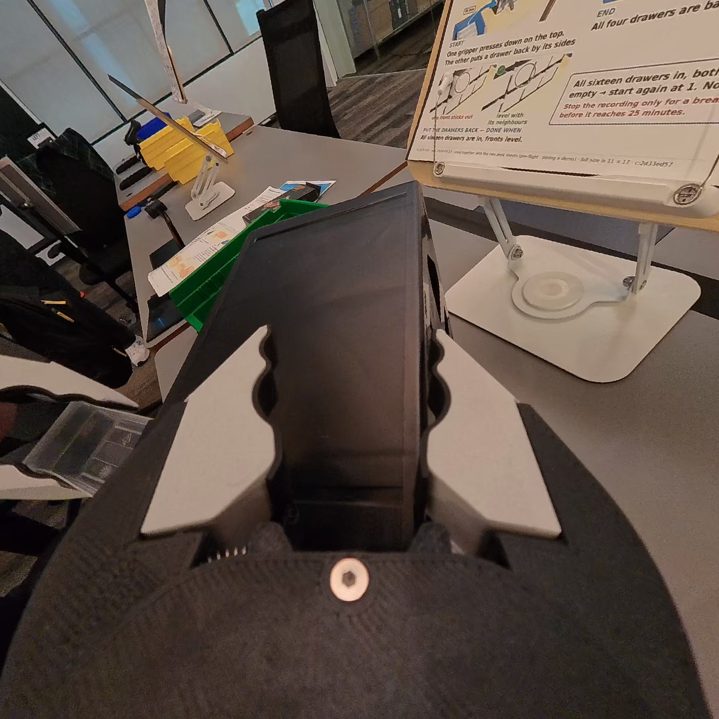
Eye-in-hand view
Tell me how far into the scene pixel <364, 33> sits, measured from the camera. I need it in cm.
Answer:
Approx. 404.8 cm.
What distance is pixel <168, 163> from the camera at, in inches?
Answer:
Approx. 50.7 in.
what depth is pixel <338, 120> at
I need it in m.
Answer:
Approx. 3.449 m.
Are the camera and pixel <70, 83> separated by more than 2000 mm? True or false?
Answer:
True.
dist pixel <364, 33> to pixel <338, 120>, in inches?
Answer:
Approx. 66.4 in.
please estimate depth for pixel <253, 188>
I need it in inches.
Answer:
Approx. 40.1 in.
